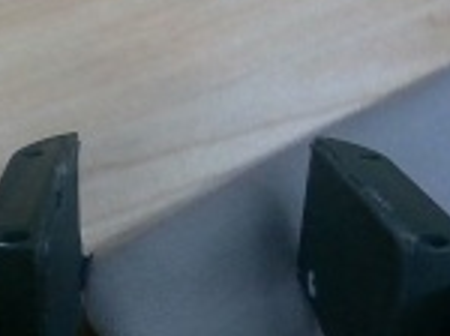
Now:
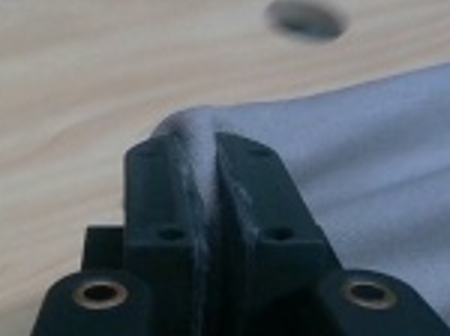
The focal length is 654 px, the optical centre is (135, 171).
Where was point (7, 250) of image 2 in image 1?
out of view
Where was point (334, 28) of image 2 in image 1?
out of view
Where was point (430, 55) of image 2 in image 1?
out of view
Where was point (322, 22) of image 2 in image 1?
out of view
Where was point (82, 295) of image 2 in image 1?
on the gripper
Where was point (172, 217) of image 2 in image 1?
on the gripper
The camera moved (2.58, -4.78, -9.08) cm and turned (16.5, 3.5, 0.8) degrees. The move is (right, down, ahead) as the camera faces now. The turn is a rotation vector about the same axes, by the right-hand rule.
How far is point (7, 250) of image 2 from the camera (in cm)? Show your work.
Same point in image 1: out of view, so can't triangulate
Depth ≈ 26.1 cm
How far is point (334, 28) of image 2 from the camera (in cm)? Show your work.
Same point in image 1: out of view, so can't triangulate
Depth ≈ 40.2 cm
